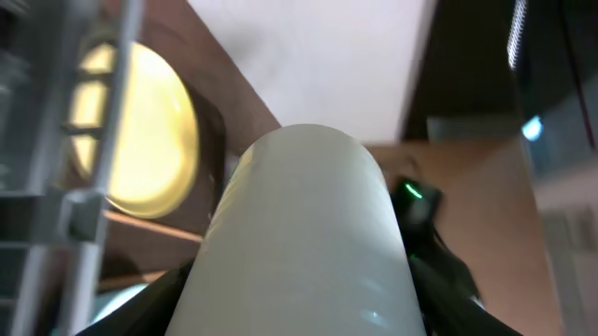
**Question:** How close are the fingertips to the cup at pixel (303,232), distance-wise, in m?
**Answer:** 0.026 metres.

